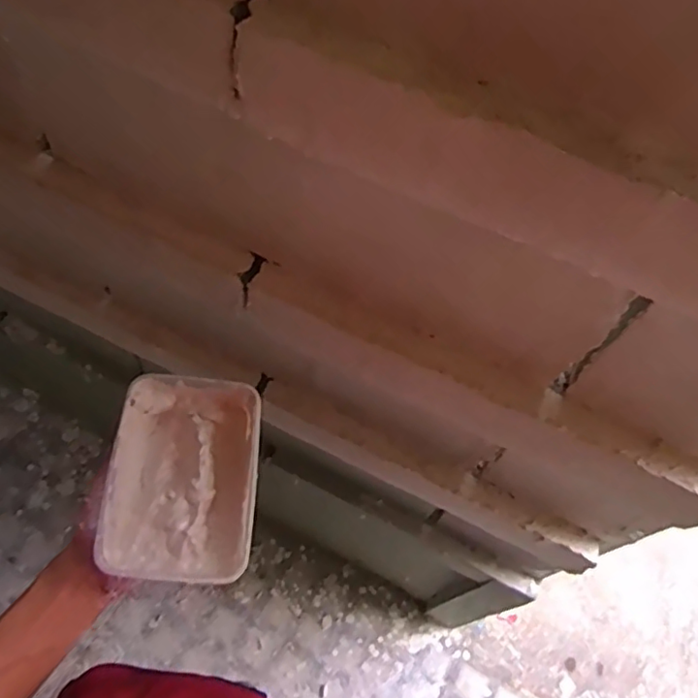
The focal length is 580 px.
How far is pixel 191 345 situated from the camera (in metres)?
0.85

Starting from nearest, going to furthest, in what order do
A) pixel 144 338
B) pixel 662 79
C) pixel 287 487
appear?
pixel 662 79 < pixel 144 338 < pixel 287 487

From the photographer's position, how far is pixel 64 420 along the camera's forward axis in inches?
62.38

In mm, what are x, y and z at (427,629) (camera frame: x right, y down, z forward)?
(201, 722, 1491)

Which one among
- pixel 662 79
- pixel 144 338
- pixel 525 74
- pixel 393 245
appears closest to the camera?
pixel 662 79

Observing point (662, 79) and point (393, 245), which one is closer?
point (662, 79)

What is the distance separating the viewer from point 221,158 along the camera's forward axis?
0.56 m

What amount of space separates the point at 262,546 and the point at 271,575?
7.6 cm

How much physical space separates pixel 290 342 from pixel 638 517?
483mm

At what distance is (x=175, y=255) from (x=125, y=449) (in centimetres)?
28.7

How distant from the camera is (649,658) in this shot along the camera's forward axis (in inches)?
61.79

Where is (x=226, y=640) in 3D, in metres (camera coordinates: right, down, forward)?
(-0.296, 0.703, 1.399)

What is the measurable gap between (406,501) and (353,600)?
59.9cm

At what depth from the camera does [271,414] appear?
86.5cm

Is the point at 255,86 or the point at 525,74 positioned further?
the point at 255,86

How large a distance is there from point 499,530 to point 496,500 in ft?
0.15

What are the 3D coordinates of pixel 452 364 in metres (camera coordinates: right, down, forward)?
(0.107, 0.016, 0.602)

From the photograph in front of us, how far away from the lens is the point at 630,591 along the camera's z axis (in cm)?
168.7

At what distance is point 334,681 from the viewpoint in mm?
1396

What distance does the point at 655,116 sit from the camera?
33.3 centimetres

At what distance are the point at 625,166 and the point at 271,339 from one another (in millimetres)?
527

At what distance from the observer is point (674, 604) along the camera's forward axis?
162.1 cm

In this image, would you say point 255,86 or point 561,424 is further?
point 561,424
